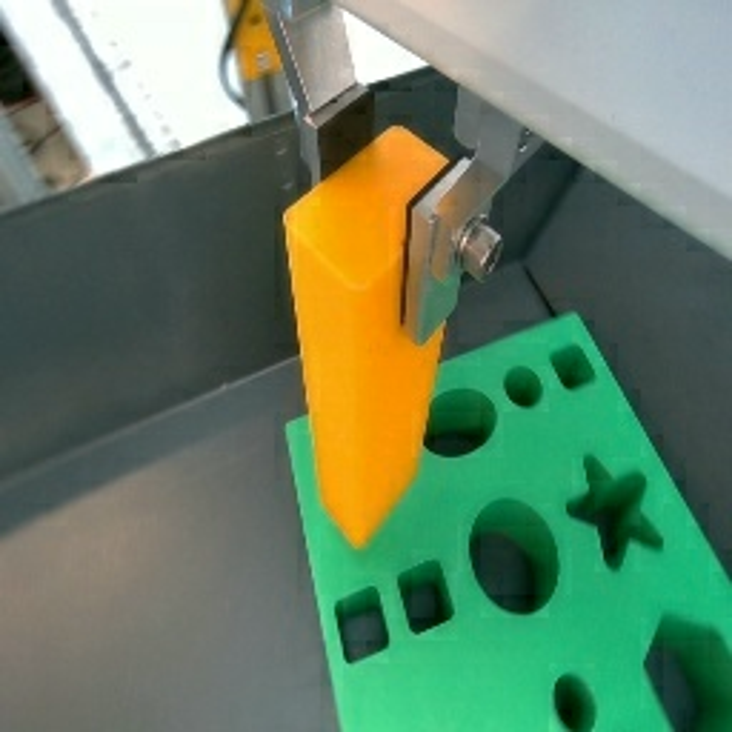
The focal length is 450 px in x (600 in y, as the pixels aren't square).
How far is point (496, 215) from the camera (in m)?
0.395
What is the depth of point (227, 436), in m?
0.369
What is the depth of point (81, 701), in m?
0.291
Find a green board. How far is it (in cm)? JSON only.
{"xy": [538, 561], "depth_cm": 29.6}
